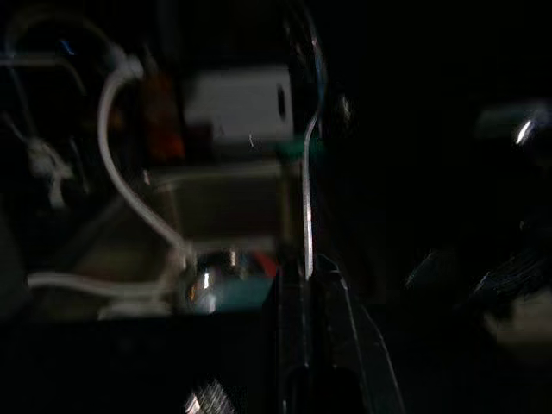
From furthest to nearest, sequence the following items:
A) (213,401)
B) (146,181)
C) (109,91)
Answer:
(146,181), (109,91), (213,401)

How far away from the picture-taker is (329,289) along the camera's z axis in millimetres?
86

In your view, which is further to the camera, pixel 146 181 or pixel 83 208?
pixel 146 181

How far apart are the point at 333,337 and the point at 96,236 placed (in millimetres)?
497

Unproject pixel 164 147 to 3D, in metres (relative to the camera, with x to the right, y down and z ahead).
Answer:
(-0.262, -0.136, 0.801)

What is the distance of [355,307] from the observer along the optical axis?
3.20 inches

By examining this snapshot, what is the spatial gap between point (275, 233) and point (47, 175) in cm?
43.4

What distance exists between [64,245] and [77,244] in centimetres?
1.5

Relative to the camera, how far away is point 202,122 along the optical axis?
86.0 centimetres

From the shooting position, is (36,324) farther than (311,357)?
Yes

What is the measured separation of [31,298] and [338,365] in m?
0.407

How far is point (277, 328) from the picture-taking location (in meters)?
0.077

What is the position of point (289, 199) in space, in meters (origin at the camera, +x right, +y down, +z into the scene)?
(0.023, -0.014, 0.744)

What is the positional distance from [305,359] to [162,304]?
530mm

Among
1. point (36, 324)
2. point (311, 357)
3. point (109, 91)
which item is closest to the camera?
point (311, 357)

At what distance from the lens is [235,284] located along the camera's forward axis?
0.590m

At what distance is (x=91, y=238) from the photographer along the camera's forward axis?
0.479m

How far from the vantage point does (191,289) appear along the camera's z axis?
1.897ft

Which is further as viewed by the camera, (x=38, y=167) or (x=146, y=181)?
(x=146, y=181)

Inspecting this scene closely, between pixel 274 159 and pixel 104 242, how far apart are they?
0.374 m

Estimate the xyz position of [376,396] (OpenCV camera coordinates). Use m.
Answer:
(0.018, 0.035, 0.063)

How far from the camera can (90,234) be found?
1.578ft

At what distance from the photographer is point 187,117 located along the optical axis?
856 millimetres
